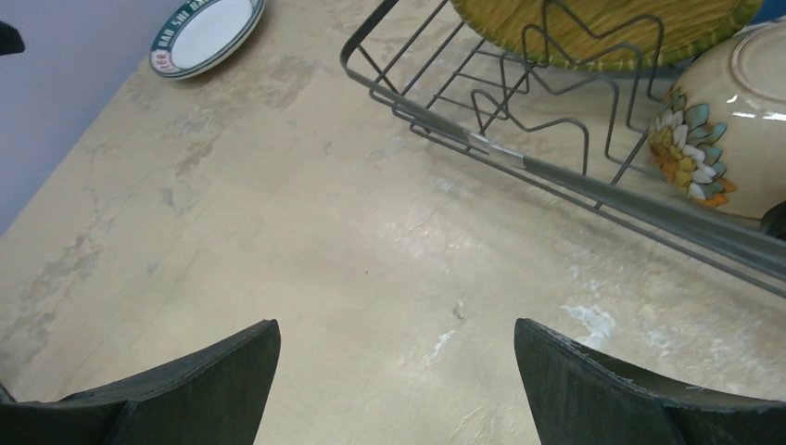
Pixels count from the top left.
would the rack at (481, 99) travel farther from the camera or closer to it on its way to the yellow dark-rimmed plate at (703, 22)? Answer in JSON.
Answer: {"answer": "closer"}
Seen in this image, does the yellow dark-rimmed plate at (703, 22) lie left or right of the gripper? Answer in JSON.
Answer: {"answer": "right"}
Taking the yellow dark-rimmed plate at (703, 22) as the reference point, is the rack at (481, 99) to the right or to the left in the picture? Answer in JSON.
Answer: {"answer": "left"}
